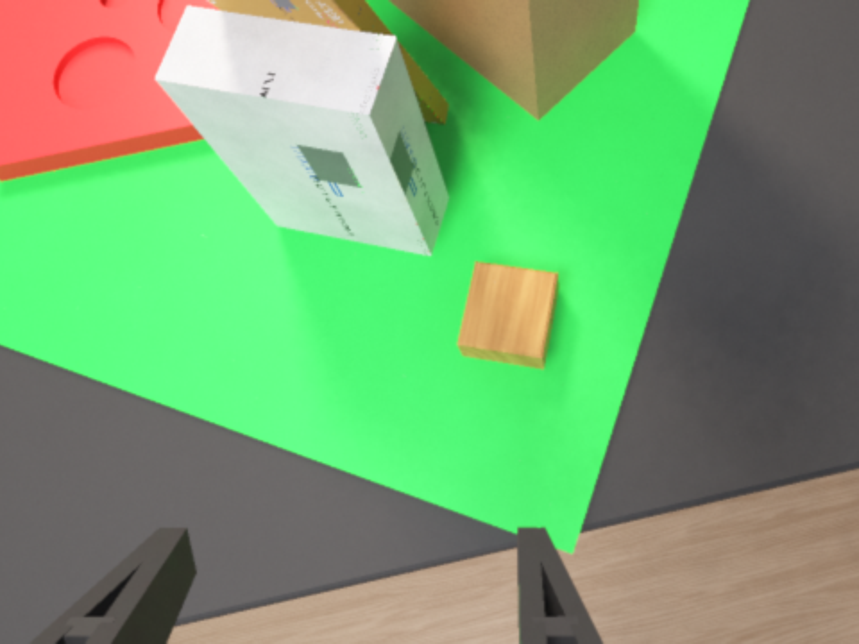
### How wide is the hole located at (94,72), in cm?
~5.4 centimetres.

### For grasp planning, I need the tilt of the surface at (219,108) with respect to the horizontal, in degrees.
~90 deg.

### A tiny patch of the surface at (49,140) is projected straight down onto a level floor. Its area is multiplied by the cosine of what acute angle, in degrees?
~0 deg.

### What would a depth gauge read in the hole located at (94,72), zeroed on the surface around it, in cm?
~0.6 centimetres.

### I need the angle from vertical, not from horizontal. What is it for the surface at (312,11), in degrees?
~18 deg.

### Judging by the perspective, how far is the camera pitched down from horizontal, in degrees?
~68 deg.

